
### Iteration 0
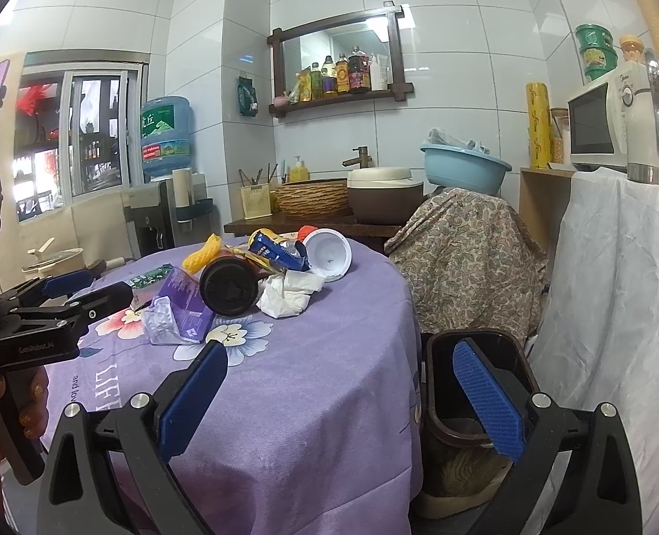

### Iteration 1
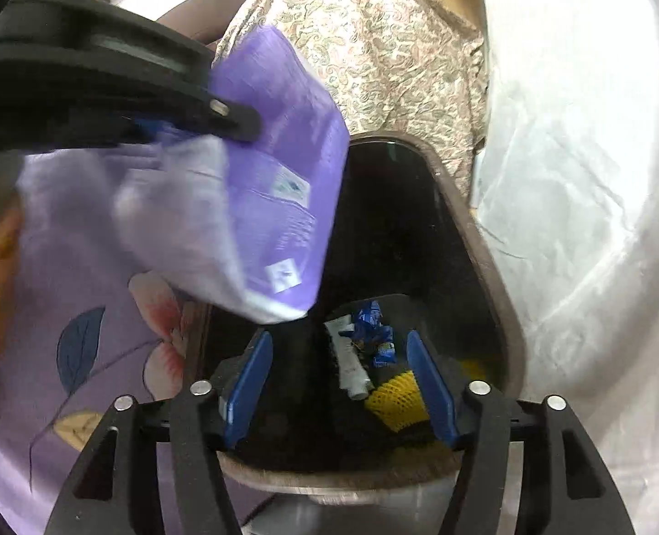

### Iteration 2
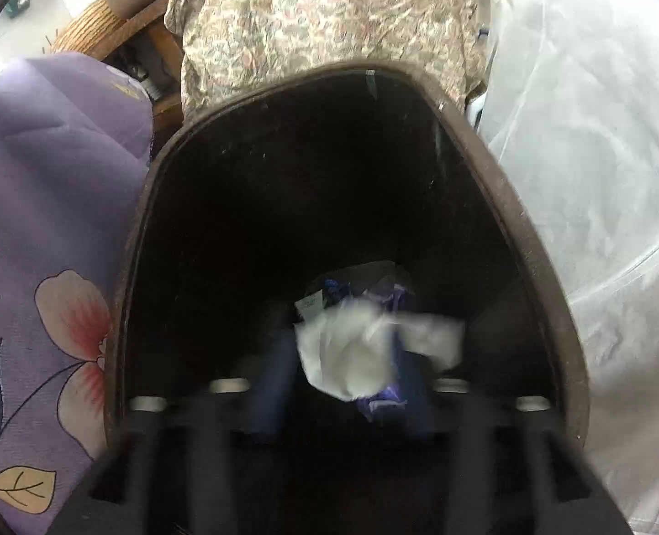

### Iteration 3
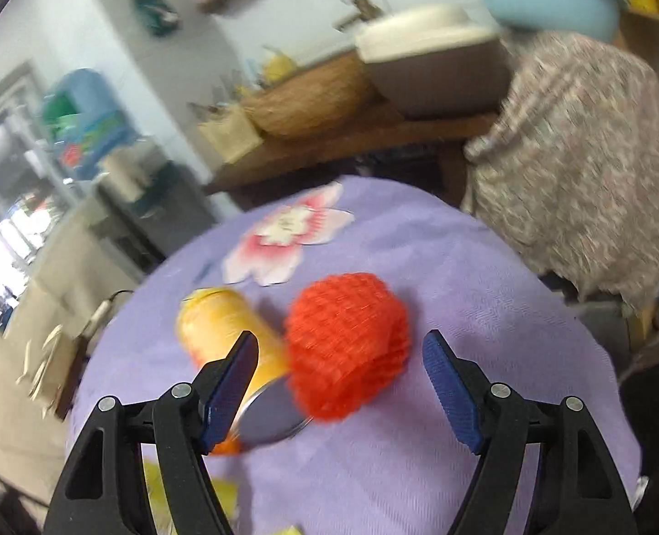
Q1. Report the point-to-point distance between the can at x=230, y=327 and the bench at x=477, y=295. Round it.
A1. ~16 cm.

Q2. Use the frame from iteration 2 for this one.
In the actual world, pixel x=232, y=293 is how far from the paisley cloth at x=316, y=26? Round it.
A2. ~44 cm.

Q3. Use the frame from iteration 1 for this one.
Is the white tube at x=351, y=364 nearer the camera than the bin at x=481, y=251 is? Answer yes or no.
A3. No.

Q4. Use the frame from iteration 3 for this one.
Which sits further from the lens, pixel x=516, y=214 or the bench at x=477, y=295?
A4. Pixel x=516, y=214.

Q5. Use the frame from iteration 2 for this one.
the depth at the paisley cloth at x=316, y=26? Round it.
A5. ~34 cm.

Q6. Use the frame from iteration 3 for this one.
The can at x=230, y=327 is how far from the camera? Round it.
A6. ~17 cm.

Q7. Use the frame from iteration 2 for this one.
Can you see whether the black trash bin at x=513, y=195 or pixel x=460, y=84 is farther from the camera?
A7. Pixel x=460, y=84.

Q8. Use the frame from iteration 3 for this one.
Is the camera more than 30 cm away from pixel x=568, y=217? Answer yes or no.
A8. Yes.

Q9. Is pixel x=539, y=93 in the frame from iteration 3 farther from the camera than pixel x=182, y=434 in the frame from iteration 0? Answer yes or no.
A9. Yes.

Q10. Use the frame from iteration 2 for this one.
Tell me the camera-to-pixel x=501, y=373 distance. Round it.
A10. ~11 cm.

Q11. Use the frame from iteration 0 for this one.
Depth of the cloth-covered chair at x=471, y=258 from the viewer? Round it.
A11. ~80 cm.

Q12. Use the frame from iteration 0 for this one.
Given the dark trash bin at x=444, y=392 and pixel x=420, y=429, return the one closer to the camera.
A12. Pixel x=420, y=429.

